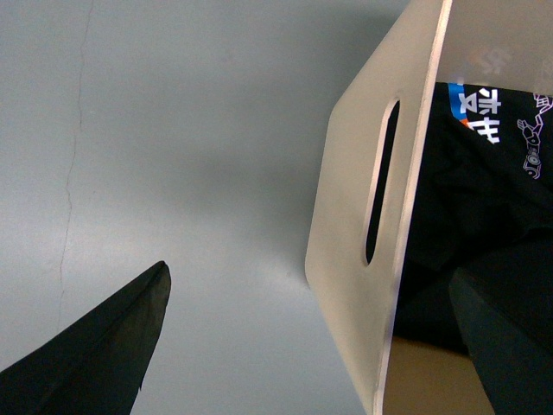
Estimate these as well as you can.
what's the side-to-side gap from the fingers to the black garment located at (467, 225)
right by 16.3 centimeters

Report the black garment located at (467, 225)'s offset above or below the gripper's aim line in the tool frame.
down by 9.8 centimeters

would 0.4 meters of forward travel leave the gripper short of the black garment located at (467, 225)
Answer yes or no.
no

